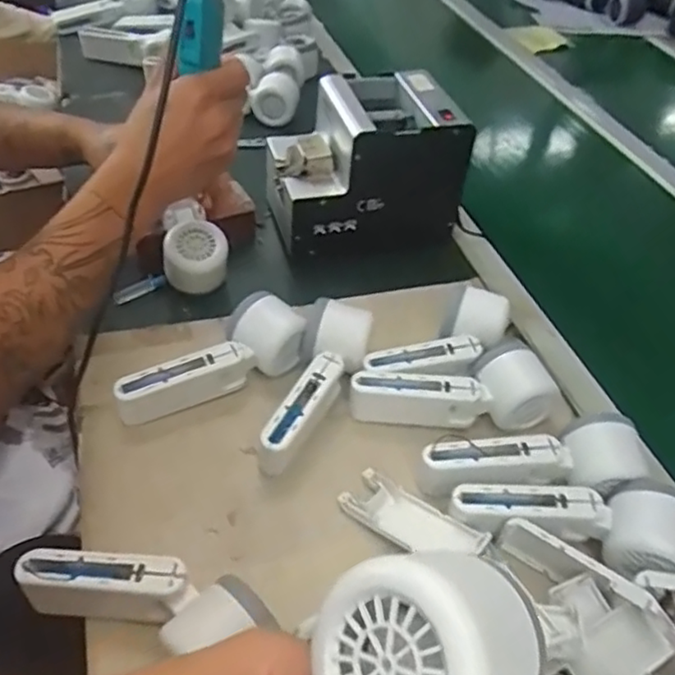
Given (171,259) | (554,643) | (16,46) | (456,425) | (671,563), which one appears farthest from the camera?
(16,46)

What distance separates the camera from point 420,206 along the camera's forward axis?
2.225 feet

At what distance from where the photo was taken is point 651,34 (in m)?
1.30

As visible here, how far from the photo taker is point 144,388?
506 millimetres

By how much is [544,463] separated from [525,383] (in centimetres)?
7.1

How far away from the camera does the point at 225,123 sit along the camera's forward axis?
53.1cm

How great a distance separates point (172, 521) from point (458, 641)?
33.9 centimetres

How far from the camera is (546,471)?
0.49 metres

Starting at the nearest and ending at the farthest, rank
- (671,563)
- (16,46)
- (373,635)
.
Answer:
(373,635), (671,563), (16,46)

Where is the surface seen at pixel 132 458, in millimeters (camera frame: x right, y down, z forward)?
(-157, 93, 506)

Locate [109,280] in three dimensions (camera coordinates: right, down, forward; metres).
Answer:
(-0.177, -0.044, 0.511)

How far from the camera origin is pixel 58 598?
1.280ft

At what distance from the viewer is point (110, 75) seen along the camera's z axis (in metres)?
1.01

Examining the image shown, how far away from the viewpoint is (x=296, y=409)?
0.50 meters

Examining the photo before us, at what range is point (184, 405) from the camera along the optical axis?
0.53m

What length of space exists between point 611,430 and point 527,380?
73 mm

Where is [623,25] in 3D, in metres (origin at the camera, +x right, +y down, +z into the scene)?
(0.570, -0.623, 1.311)

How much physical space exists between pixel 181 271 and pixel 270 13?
658 mm

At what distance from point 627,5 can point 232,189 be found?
106.3 centimetres

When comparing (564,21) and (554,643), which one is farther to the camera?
(564,21)

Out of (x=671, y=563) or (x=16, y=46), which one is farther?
(x=16, y=46)

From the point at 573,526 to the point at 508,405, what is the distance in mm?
106

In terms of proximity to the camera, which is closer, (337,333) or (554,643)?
(554,643)
